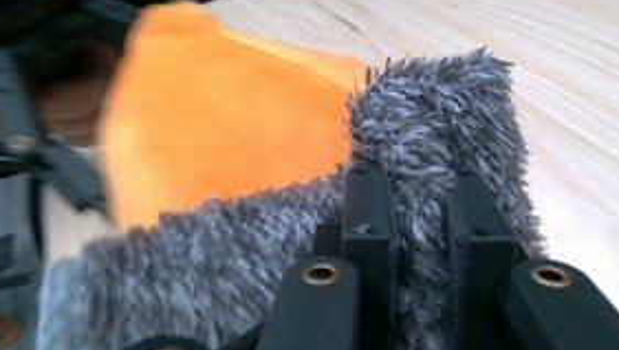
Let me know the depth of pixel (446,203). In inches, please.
About 3 inches.
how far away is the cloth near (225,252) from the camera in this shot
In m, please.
About 0.09 meters.
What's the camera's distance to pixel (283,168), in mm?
About 136 millimeters.
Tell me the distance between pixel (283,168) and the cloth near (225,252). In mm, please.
About 46 millimeters.
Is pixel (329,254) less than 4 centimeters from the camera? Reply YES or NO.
NO.
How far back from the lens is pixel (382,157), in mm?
About 98 millimeters.
